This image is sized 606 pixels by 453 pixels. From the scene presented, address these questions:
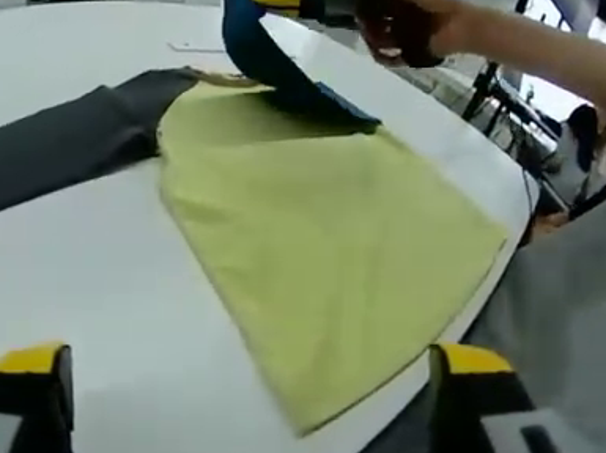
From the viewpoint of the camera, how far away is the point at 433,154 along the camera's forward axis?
1.678 feet

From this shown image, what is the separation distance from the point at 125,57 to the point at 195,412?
496mm

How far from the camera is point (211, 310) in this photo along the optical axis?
0.179 m

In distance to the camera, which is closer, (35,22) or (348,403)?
(348,403)

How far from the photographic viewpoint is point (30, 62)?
319 mm

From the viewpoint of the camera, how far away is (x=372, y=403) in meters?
0.172

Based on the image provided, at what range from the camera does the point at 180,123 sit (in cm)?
30.2

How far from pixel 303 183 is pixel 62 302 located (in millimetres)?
219

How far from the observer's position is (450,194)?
41.4 cm

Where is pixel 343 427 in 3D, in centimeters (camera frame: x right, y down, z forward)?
(2.6, 10.7, 15.6)

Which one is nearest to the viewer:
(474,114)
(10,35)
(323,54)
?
(10,35)

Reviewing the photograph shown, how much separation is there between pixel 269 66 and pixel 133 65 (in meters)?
0.218

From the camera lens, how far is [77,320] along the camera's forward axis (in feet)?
0.459

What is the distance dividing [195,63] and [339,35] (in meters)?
3.686

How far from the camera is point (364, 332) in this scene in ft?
0.676

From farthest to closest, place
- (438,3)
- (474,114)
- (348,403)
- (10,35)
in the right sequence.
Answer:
(474,114), (10,35), (438,3), (348,403)

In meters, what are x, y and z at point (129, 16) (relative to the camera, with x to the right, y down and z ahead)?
(-0.407, -0.523, 0.622)

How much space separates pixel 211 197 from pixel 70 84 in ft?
0.869

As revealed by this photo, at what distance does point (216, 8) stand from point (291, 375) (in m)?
1.207

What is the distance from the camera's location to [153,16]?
2.202 ft

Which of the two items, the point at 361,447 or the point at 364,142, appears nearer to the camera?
the point at 361,447

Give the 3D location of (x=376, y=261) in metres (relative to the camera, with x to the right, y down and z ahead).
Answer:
(0.059, 0.028, 0.261)

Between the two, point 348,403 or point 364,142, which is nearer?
point 348,403
